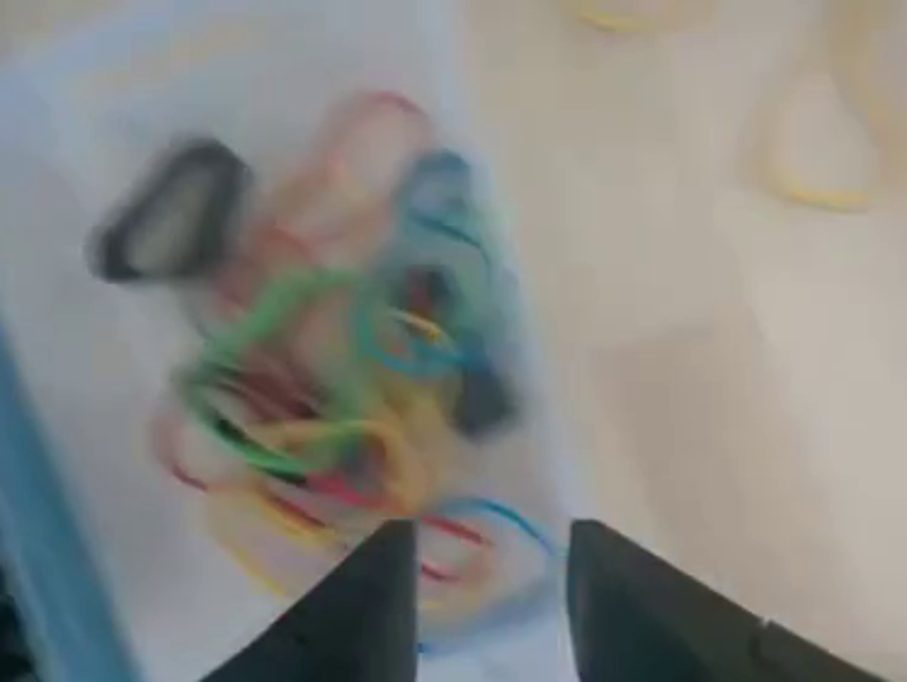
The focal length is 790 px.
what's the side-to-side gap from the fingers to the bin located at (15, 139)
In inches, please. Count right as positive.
-5.5

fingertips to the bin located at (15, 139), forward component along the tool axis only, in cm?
18.4

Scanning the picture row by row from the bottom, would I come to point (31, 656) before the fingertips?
yes

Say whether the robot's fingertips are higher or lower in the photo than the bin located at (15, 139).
lower

